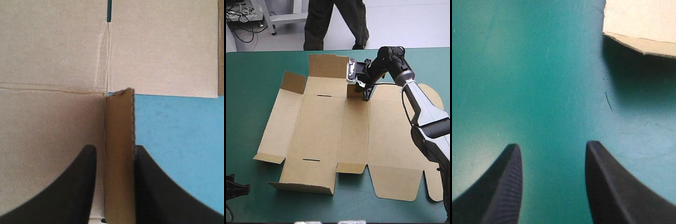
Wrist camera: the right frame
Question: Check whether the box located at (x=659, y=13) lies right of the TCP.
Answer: yep

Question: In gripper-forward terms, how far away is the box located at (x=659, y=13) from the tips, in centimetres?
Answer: Still 16.9 centimetres.

